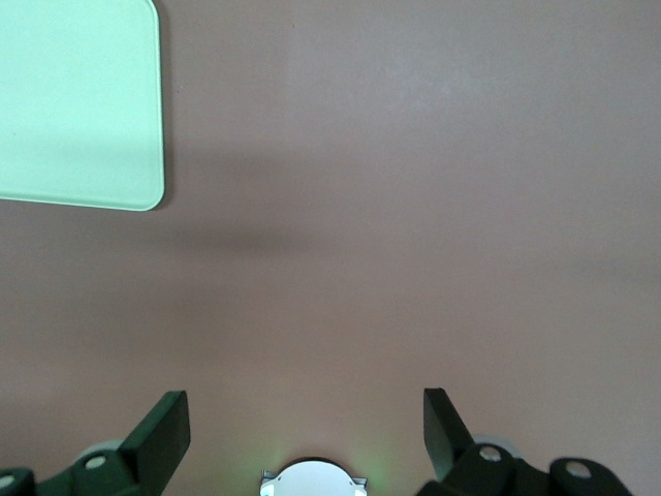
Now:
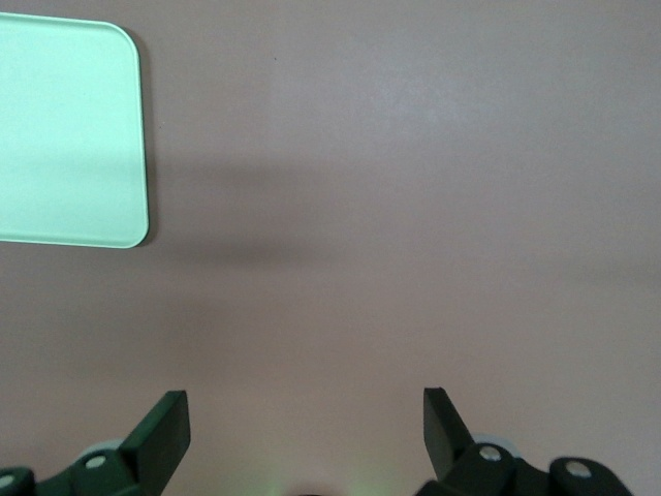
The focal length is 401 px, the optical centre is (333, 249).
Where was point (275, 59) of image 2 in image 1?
[295, 26]
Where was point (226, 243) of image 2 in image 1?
[240, 210]
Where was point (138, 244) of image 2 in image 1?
[153, 208]
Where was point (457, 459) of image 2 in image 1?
on the gripper
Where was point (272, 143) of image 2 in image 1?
[288, 111]
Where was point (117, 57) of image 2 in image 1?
[137, 18]
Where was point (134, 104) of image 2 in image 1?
[153, 68]
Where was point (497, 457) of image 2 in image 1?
on the gripper
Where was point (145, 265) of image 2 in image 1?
[158, 230]
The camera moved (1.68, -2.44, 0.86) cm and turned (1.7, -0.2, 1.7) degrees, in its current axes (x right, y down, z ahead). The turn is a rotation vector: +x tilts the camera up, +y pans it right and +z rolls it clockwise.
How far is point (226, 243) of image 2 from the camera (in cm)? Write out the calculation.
Match in image 1: (240, 210)
Lens distortion: small
Without the rotation = (240, 210) rotated by (-1.7, 0.2, -1.7) degrees = (241, 225)
Shift in y = 225 - 243 = -18 px
Pixels from centre = 225 - 249 = -24 px
Depth = (focal length * move down - pixels from centre * move ahead) / shift = (401 * (-2.44) - (-24) * 0.86) / (-18) = (-978.44 - (-20.64)) / (-18) = -957.8 / (-18) = 53.2 cm
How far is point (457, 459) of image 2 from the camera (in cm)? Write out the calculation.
Match in image 1: it moves with the camera, so can't triangulate
Estimated depth ≈ 11.2 cm
